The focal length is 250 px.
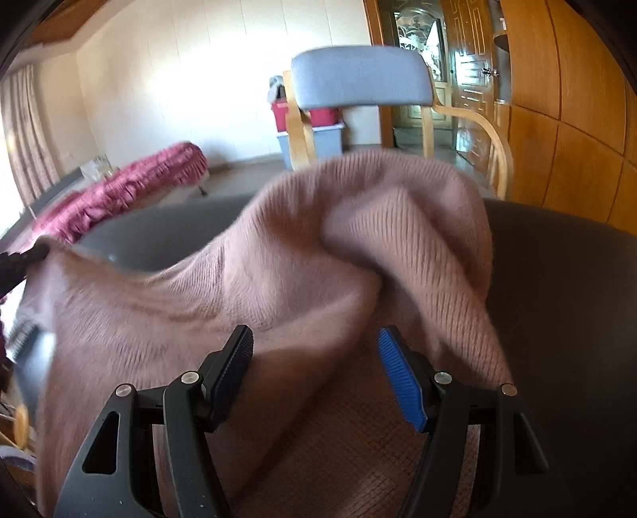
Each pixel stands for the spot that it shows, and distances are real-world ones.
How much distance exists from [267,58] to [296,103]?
175.1 centimetres

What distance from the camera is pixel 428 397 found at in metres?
0.065

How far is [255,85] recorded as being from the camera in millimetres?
1791

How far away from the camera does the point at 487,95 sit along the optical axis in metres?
1.119

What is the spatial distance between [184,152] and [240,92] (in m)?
0.874

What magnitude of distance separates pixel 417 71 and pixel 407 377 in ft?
2.797

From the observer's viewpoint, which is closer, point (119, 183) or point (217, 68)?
point (119, 183)

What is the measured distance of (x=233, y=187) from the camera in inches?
76.69

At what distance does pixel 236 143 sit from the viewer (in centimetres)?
221.2

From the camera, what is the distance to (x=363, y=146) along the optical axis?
85.01 inches

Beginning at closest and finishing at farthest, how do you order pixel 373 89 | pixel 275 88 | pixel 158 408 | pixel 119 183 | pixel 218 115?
1. pixel 158 408
2. pixel 373 89
3. pixel 119 183
4. pixel 275 88
5. pixel 218 115

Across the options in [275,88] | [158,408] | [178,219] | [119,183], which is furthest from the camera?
[275,88]

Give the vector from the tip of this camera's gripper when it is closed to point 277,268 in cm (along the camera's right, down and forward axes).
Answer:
(-2.2, -3.5, 1.0)

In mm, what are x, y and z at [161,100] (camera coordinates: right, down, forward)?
(-1638, -1777, 1775)

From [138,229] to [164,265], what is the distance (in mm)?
214

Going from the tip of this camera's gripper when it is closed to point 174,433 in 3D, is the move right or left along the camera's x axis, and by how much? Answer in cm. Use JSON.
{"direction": "left", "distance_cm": 3.9}

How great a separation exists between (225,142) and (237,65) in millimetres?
845

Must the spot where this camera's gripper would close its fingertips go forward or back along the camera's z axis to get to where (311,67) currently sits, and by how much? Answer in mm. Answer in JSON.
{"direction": "forward", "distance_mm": 426}

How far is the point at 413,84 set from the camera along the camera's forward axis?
564 mm

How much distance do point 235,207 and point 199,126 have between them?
242.8cm

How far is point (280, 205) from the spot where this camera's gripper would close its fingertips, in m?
0.078

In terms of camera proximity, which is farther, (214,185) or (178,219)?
(214,185)

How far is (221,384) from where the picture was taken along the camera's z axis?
72 millimetres

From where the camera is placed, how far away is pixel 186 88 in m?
1.739

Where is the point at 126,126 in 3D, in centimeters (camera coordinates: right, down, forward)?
(-224.5, -165.9, 189.3)

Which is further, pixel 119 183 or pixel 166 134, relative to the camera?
pixel 166 134

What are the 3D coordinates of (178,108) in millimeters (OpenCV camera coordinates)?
(-1429, -1662, 1878)
